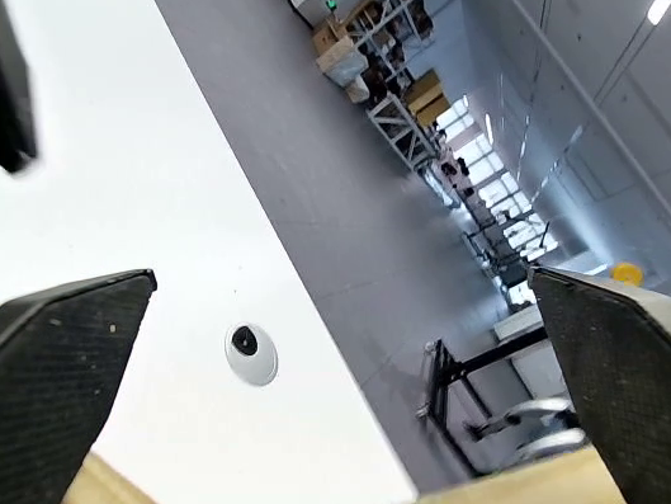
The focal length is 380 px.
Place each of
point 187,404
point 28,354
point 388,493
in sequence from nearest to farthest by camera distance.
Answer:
point 28,354
point 187,404
point 388,493

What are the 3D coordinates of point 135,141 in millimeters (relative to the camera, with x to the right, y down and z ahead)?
(-178, -98, 343)

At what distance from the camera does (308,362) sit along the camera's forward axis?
37.3 centimetres

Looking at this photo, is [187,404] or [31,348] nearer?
[31,348]

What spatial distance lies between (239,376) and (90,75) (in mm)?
291

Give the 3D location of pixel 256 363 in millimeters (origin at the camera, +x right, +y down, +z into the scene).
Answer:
(-65, 92, 316)

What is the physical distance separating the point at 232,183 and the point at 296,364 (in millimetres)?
218

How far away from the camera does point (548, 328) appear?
9.4cm

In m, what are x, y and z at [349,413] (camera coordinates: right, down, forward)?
(0.014, 0.161, 0.382)

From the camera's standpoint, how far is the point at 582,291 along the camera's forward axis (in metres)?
0.079

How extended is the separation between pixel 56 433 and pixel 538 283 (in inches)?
4.20

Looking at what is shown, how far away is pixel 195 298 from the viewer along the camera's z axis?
302 millimetres

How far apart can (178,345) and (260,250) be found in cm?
16.4

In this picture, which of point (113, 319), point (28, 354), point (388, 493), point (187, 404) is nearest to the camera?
point (28, 354)

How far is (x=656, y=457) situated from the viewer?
0.202 ft

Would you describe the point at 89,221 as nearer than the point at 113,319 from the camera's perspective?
No

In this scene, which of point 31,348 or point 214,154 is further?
point 214,154

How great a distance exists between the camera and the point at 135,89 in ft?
1.257

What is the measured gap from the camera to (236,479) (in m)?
0.246

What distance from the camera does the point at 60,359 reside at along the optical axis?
0.067 m

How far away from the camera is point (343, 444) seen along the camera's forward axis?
348mm

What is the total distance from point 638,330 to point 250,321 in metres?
0.306

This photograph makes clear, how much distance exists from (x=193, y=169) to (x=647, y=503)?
40.4cm
